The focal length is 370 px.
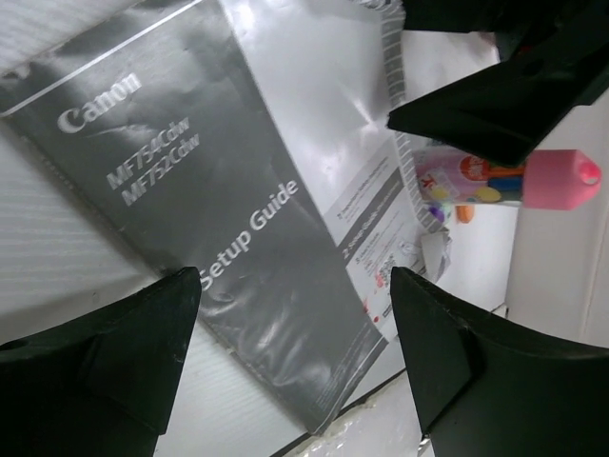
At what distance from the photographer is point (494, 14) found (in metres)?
0.25

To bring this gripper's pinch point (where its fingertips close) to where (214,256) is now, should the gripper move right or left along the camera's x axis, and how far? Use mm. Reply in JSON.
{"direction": "left", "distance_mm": 36}

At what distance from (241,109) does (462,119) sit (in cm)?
12.4

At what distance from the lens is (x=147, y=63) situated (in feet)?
0.43

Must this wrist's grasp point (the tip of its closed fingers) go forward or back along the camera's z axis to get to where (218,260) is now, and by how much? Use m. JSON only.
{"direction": "forward", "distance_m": 0.020}

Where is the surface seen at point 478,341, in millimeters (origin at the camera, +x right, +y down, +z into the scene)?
(34, 21, 74)

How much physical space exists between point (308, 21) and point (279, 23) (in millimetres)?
19

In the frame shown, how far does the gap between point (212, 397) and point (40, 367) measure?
0.14 meters

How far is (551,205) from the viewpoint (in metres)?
0.25

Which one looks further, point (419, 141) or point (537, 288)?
point (537, 288)

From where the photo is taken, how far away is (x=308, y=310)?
22.3 cm

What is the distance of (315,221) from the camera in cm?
21.2

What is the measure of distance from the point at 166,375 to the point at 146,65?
10.5cm

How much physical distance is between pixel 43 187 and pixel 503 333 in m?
0.14

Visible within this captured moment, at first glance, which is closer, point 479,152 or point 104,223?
point 104,223

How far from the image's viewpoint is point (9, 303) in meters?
0.12

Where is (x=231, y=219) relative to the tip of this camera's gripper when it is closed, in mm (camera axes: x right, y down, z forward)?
(-29, -23, 20)

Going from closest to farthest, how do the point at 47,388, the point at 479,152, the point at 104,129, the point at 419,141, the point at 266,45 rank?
the point at 47,388
the point at 104,129
the point at 266,45
the point at 479,152
the point at 419,141

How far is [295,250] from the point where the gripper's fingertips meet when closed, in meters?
0.06

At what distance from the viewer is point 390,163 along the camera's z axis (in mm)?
256

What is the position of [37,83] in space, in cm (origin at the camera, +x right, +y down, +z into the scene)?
(-8.0, -4.4, 10.9)

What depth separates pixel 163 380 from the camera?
0.11 metres

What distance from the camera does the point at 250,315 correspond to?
19.2cm

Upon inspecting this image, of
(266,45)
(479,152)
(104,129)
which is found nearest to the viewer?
(104,129)

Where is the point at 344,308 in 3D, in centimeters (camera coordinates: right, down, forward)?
(2.5, 5.0, 24.8)

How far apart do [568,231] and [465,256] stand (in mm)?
342

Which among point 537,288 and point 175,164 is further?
point 537,288
